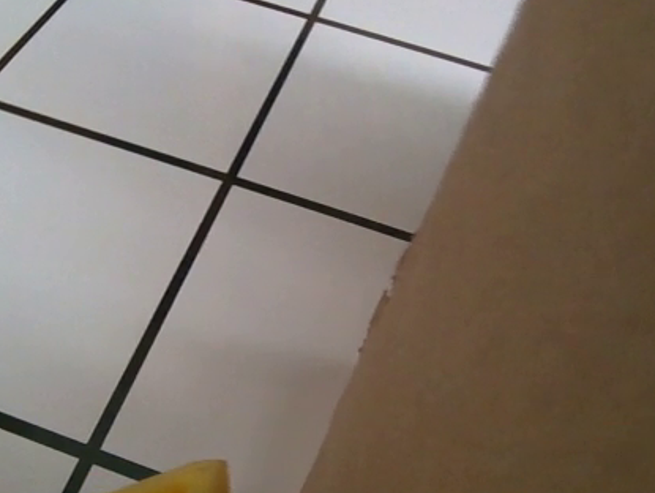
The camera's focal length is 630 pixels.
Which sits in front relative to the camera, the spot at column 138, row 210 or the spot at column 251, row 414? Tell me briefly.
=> Should be the spot at column 251, row 414.
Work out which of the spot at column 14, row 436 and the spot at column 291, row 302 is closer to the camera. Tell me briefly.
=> The nearer one is the spot at column 14, row 436.
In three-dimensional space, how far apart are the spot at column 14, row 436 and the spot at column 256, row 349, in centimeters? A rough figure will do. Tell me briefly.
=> Estimated: 7 cm.
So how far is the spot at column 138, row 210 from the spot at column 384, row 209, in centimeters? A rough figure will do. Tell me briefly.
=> It comes to 8 cm.
